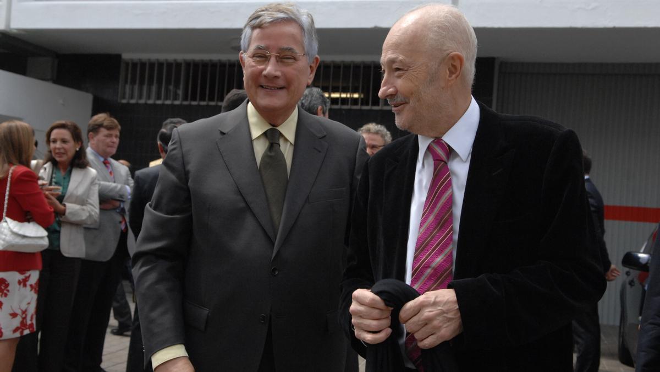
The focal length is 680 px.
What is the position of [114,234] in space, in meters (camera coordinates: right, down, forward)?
(-1.86, 0.42, 5.88)

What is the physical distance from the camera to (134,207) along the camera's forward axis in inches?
185

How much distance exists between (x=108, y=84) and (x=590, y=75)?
7943mm

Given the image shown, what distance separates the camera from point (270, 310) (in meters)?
2.39

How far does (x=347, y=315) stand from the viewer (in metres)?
2.12

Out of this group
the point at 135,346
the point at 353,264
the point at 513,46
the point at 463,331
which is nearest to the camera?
the point at 463,331

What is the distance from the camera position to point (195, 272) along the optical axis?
248 centimetres

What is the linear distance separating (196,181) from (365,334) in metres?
0.90

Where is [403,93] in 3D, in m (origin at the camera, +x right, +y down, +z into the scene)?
(0.22, -0.27, 2.00)

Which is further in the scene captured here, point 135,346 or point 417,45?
point 135,346

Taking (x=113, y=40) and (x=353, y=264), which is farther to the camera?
(x=113, y=40)

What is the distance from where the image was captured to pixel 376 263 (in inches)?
86.4

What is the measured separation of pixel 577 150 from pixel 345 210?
0.93 m

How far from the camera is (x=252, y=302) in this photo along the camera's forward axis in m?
2.39

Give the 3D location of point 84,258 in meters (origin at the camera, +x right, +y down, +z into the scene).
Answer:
(-2.02, 0.59, 5.61)

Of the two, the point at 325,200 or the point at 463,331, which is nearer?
the point at 463,331

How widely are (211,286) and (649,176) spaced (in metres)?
9.49

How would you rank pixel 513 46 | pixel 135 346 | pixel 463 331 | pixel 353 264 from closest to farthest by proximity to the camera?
pixel 463 331 → pixel 353 264 → pixel 135 346 → pixel 513 46

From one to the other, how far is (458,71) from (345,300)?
79 centimetres

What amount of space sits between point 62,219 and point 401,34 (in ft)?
13.8

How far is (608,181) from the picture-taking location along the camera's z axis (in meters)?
10.5

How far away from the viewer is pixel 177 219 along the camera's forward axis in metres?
2.46

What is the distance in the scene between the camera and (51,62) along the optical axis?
11898 millimetres
